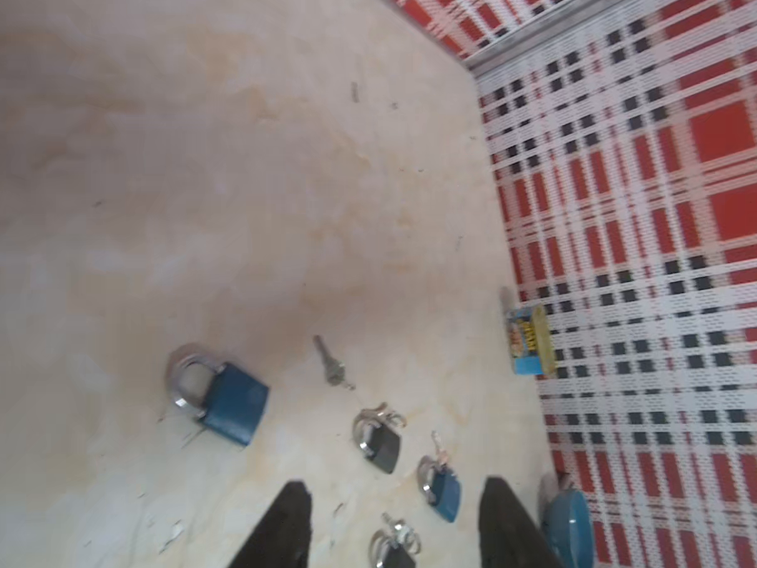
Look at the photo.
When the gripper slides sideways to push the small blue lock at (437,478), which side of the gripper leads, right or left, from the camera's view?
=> Right
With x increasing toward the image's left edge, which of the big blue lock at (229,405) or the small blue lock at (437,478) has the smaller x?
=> The small blue lock
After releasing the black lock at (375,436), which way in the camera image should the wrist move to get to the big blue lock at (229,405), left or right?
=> Left
